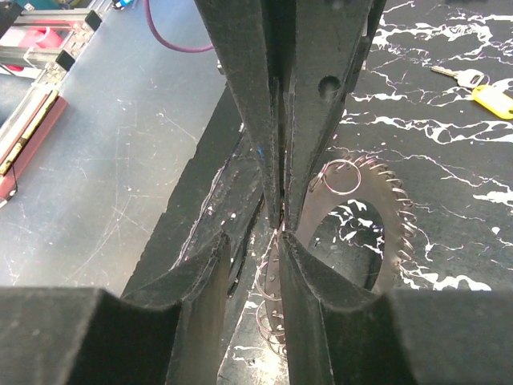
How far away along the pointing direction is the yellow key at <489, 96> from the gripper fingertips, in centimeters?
20.8cm
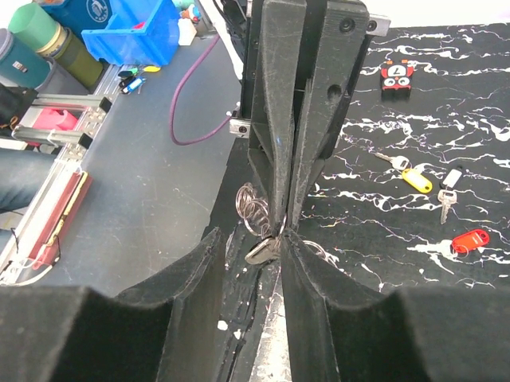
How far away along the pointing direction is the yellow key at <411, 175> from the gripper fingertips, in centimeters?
25.6cm
